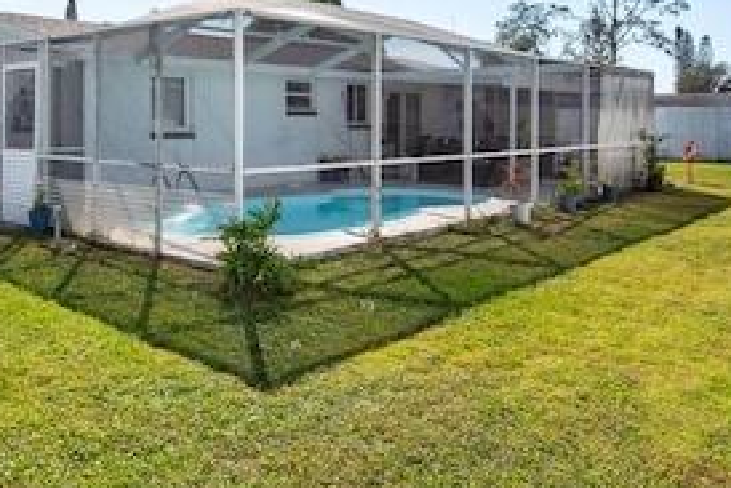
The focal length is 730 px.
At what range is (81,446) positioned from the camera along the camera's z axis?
11.2 feet

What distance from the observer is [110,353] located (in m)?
4.63

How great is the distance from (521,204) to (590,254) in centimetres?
228

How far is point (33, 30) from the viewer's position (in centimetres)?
1210

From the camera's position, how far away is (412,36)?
8727mm

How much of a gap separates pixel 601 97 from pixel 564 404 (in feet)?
32.9

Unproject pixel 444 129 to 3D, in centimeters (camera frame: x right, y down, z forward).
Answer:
(178, -276, 1713)

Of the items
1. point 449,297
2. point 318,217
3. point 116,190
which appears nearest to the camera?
point 449,297

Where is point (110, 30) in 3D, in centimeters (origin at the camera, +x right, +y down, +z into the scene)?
(-280, -233, 749)

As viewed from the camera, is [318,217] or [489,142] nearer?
[318,217]

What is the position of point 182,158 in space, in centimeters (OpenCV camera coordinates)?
(-313, -147, 1198)

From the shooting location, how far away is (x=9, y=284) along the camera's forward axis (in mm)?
6233

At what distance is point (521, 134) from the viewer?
50.9 ft

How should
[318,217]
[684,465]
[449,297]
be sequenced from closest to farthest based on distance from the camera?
[684,465] → [449,297] → [318,217]

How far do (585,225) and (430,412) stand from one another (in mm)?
6987

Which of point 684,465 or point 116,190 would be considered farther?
point 116,190

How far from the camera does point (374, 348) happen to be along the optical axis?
16.3 ft

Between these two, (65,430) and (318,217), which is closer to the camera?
(65,430)

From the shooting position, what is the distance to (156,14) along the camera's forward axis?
770 cm

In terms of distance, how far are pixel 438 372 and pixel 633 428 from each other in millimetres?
1128

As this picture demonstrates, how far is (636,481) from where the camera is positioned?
132 inches

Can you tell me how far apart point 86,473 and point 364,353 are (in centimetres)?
208

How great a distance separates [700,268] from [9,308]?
6481 millimetres
